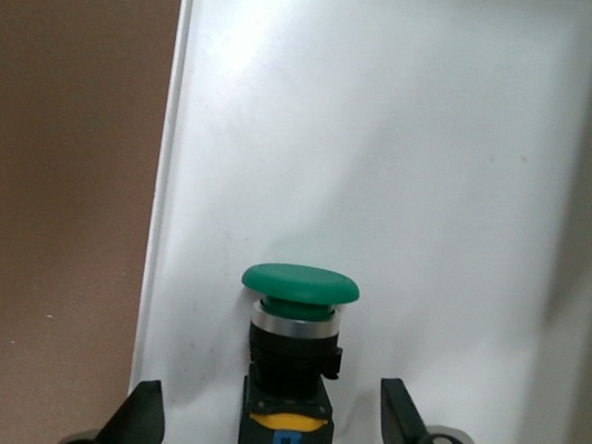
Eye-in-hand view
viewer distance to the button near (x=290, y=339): 5.1 in
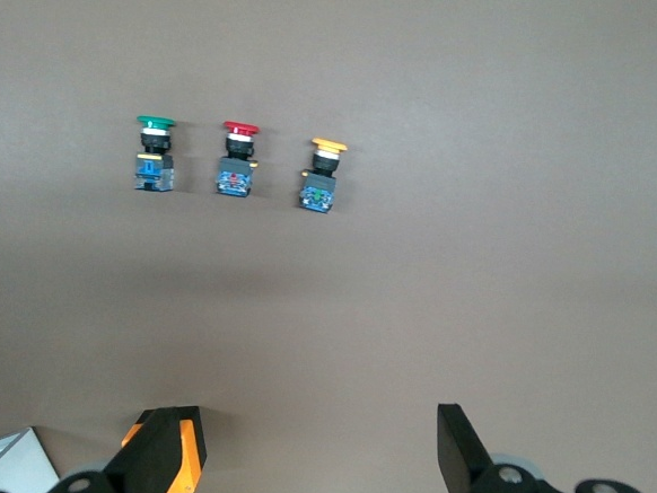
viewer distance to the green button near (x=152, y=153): 18.3 in
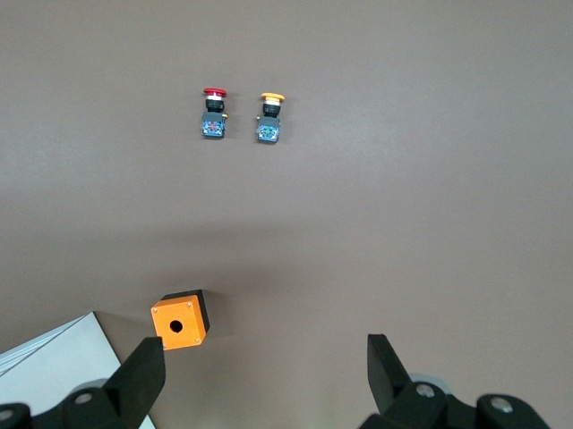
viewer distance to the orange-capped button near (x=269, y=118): 22.4 in
